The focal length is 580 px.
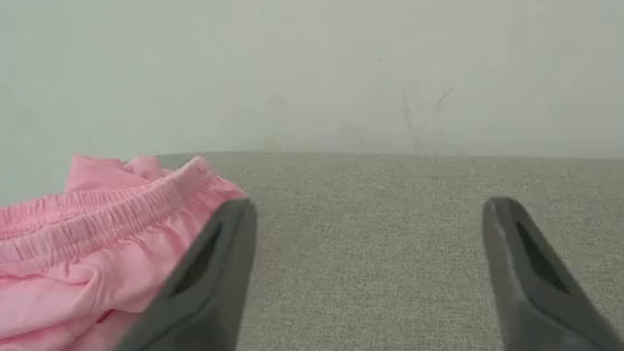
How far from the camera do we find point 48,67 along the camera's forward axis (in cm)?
68.4

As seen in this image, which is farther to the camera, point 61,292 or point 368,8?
point 368,8

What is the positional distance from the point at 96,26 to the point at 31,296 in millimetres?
406

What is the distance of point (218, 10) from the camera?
58.4 cm

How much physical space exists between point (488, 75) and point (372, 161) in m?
0.178

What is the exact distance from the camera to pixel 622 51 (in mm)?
498

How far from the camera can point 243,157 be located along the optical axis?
0.508m

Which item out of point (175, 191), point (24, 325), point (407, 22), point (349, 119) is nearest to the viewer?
point (24, 325)

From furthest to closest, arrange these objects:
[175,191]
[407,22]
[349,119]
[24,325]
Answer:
1. [349,119]
2. [407,22]
3. [175,191]
4. [24,325]

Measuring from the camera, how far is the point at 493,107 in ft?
1.871

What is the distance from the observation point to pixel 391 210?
0.397 metres

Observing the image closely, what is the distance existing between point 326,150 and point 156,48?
211 mm

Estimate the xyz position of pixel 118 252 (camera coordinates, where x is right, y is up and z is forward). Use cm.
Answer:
(-9.8, -3.9, 31.5)

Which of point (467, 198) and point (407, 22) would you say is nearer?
point (467, 198)

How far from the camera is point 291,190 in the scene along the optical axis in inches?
17.50

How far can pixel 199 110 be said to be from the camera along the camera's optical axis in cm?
66.9

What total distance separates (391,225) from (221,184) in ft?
0.383

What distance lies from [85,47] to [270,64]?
20.7cm

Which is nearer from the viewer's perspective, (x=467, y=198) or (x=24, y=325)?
(x=24, y=325)

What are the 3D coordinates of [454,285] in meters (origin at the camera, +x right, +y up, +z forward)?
(0.079, -0.061, 0.319)

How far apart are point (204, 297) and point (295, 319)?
0.245 metres

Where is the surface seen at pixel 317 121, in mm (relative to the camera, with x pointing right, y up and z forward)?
(7, 59, 638)

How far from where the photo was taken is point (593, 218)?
0.343 m
